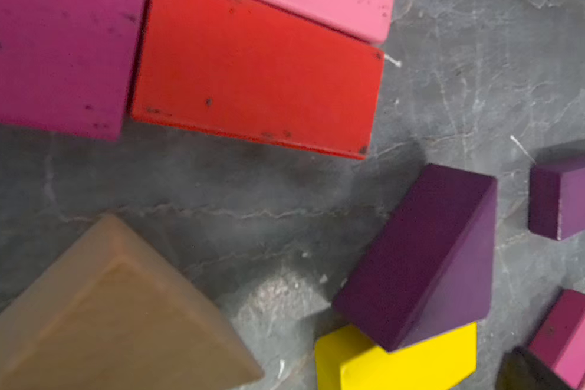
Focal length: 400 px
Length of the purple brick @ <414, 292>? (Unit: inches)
2in
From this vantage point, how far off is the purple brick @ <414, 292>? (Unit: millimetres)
110mm
